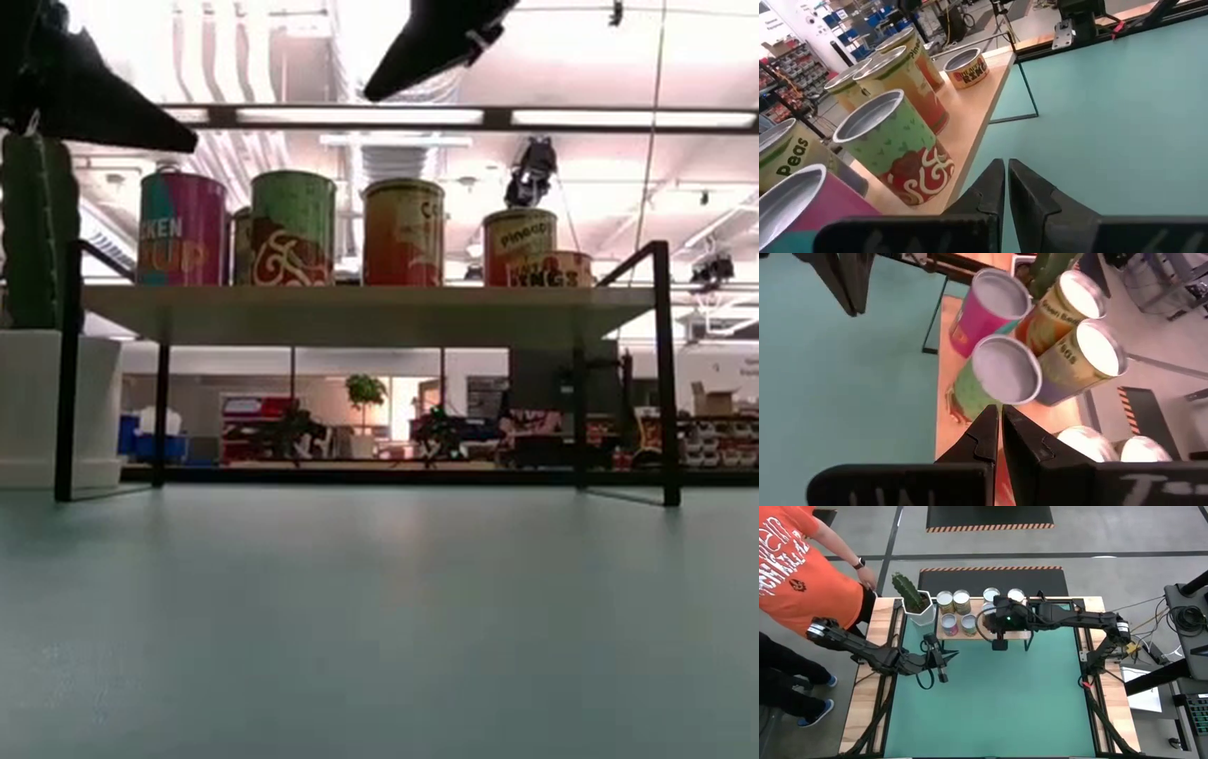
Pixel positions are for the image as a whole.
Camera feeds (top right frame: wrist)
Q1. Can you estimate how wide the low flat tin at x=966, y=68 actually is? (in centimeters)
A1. about 6.0cm

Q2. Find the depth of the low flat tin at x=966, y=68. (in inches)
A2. about 13.0in

